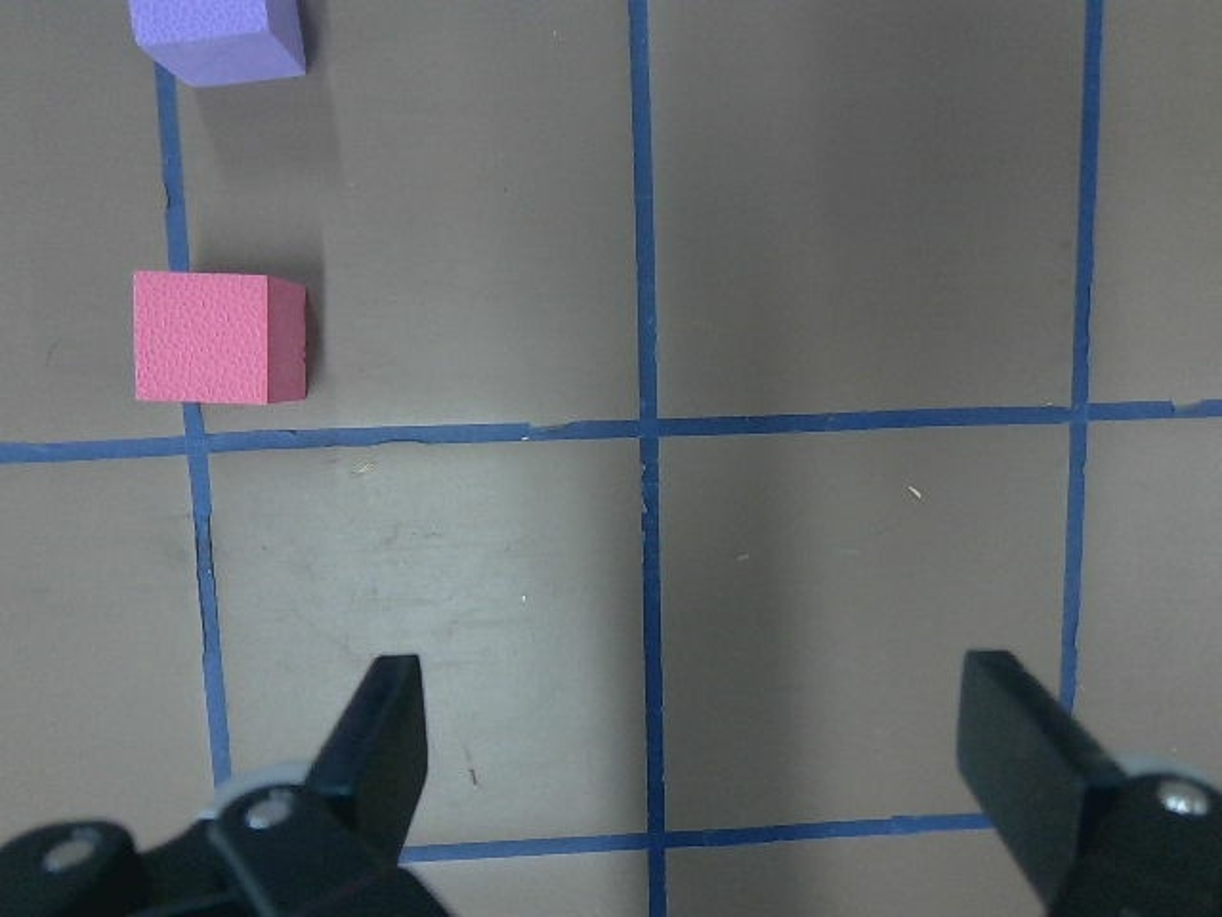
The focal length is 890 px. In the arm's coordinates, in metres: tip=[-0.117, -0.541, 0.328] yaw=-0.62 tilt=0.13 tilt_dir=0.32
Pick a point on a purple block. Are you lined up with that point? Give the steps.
Purple block: pixel (218, 37)
Where the gripper would land: (616, 467)
Gap right in the image ≈ -0.174 m
Gap up in the image ≈ 0.202 m
Image right, in the arm's axes = (cos(yaw), sin(yaw)) = (cos(-0.62), sin(-0.62)) = (0.814, -0.581)
Image up, in the arm's axes = (-sin(yaw), cos(yaw)) = (0.581, 0.814)
Move = gap right × image right + gap up × image up = -0.174 × (0.814, -0.581) + 0.202 × (0.581, 0.814) = (-0.024, 0.266) m
Goal = tip + move = (-0.117, -0.541) + (-0.024, 0.266) = (-0.141, -0.275) m
Length of the move = √((-0.024)² + 0.266²) = 0.267 m
Lined up (within 0.02 m)? 0.267 ≥ 0.02, so no
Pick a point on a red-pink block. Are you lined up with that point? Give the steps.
Red-pink block: pixel (218, 337)
Where the gripper would land: (616, 467)
Gap right in the image ≈ -0.184 m
Gap up in the image ≈ 0.072 m
Image right, in the arm's axes = (cos(yaw), sin(yaw)) = (cos(-0.62), sin(-0.62)) = (0.814, -0.581)
Image up, in the arm's axes = (-sin(yaw), cos(yaw)) = (0.581, 0.814)
Move = gap right × image right + gap up × image up = -0.184 × (0.814, -0.581) + 0.072 × (0.581, 0.814) = (-0.108, 0.166) m
Goal = tip + move = (-0.117, -0.541) + (-0.108, 0.166) = (-0.225, -0.375) m
Length of the move = √((-0.108)² + 0.166²) = 0.198 m
Lined up (within 0.02 m)? 0.198 ≥ 0.02, so no
